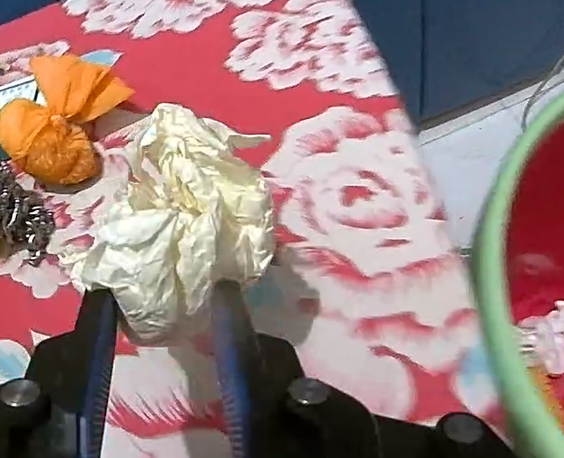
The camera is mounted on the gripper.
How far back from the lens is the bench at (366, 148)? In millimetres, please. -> approx. 229 millimetres
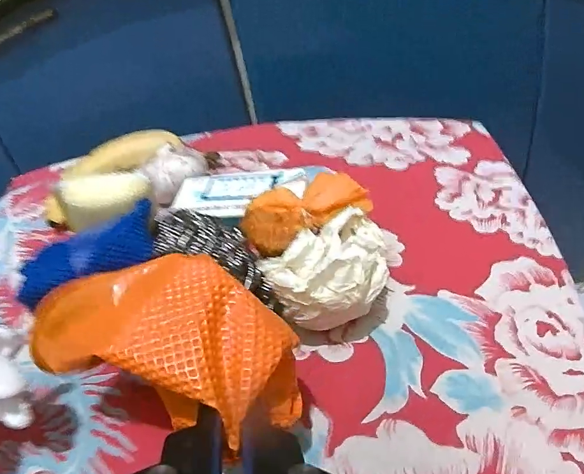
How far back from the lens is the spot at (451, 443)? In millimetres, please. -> approx. 137 millimetres
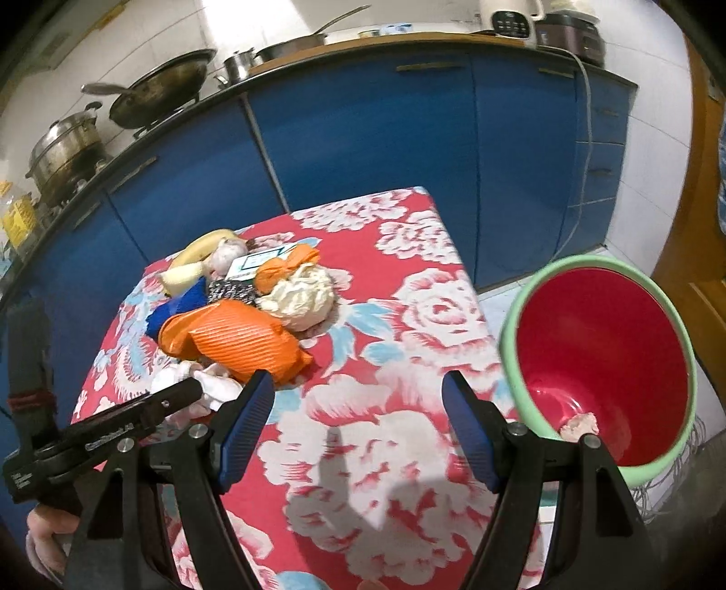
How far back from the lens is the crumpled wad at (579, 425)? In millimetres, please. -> approx. 291 millimetres
